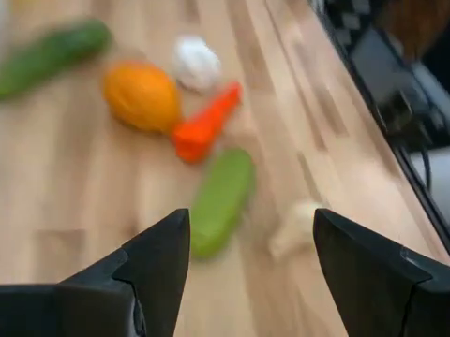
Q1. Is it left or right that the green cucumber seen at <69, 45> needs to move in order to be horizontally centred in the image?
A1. right

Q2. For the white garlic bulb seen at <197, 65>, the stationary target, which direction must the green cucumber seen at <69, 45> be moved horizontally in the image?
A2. right

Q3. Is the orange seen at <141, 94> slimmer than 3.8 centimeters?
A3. no

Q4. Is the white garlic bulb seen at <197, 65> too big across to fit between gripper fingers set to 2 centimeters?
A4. yes

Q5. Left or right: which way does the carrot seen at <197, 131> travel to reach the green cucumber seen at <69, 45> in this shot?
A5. left

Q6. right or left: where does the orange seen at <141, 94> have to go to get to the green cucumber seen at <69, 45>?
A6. left

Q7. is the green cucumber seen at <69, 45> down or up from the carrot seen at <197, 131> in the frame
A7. up

